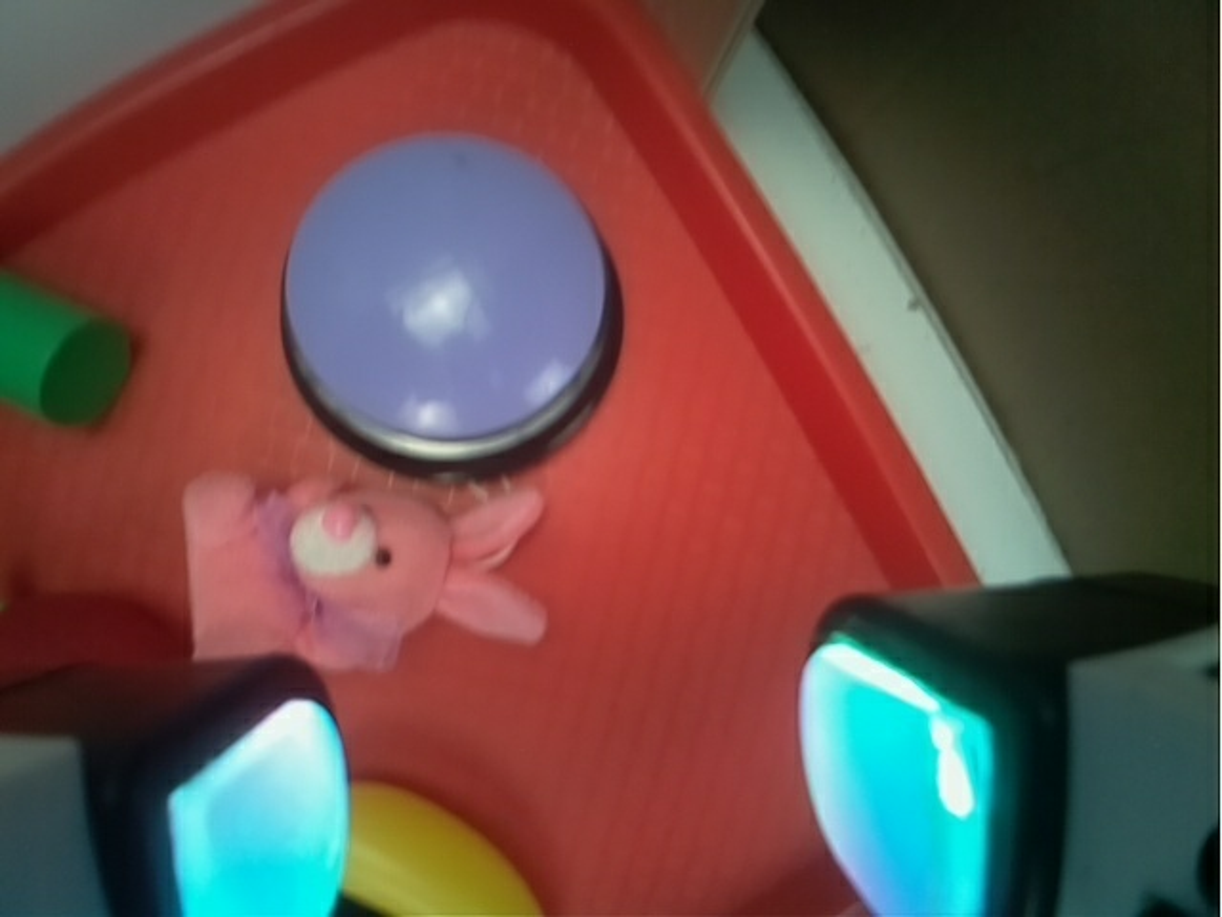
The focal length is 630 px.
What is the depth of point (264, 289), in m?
0.167
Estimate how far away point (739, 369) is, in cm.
18.0
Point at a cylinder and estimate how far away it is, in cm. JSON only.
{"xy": [58, 354], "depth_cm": 13.6}
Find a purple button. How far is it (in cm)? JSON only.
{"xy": [447, 298], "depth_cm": 13.3}
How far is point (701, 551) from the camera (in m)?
0.176
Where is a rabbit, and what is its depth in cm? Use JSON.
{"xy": [356, 566], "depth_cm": 13.3}
